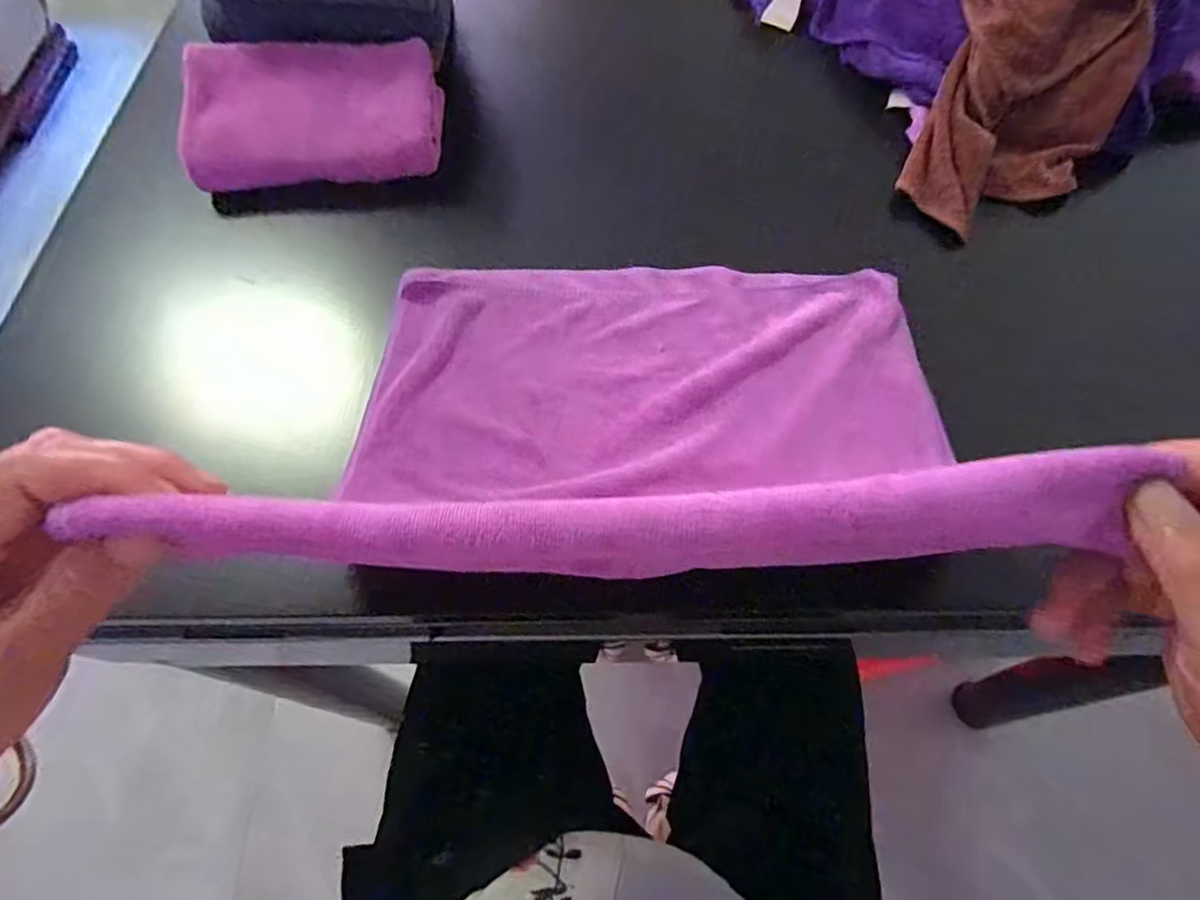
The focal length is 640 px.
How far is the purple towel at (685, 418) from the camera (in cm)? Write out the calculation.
Edge pixels: (54, 511), (1124, 503)
Physical size ≈ 53.2 cm
Size in pixels = sqrt((1124 - 54)^2 + (511 - 503)^2) = 1070 px
Distance from the camera = focal length * physical size / size in pixels = 640 * 53.2 / 1070 = 31.8 cm
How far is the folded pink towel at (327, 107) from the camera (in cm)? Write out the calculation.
Edge pixels: (179, 118), (443, 115)
Physical size ≈ 18.7 cm
Size in pixels = sqrt((443 - 179)^2 + (118 - 115)^2) = 264 px
Distance from the camera = focal length * physical size / size in pixels = 640 * 18.7 / 264 = 45.3 cm
